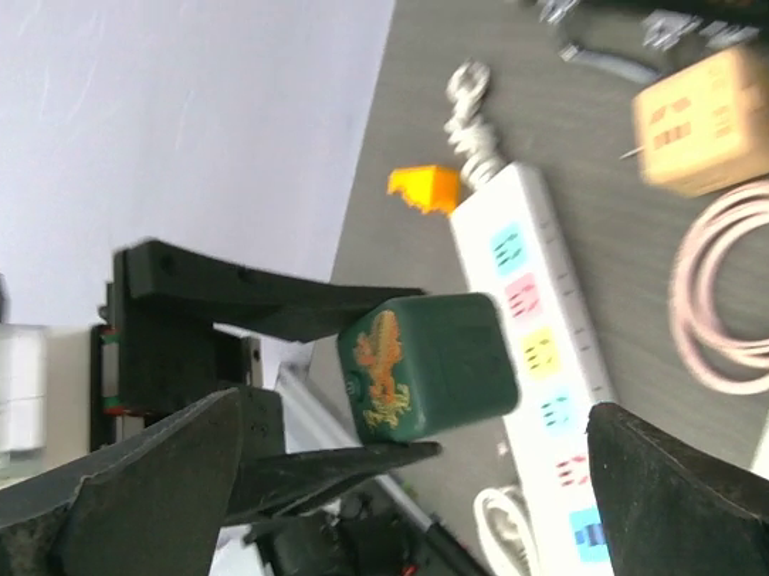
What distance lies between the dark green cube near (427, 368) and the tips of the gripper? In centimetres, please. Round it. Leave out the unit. 9
